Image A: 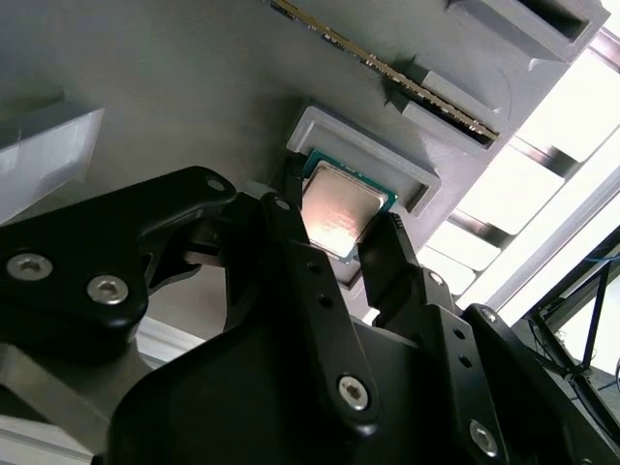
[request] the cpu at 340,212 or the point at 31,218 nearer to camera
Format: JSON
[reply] {"estimate": "point at 31,218"}
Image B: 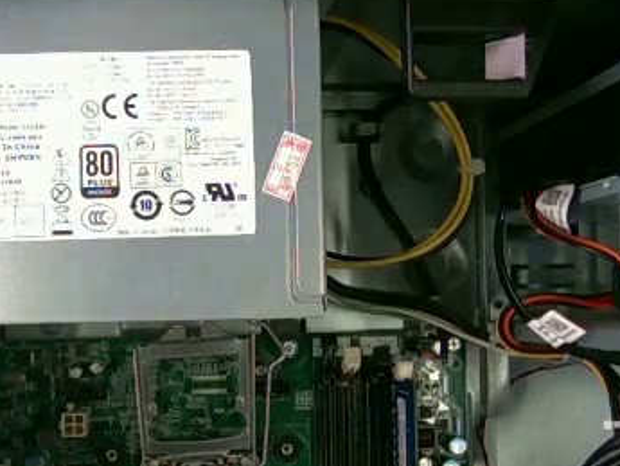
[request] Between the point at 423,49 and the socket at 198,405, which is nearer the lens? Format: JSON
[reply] {"estimate": "point at 423,49"}
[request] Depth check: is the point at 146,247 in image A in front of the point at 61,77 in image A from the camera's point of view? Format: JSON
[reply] {"estimate": true}
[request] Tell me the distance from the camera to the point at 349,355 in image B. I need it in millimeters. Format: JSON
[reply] {"estimate_mm": 291}
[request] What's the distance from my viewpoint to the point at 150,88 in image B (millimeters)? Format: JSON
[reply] {"estimate_mm": 164}
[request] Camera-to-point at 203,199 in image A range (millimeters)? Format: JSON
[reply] {"estimate_mm": 102}
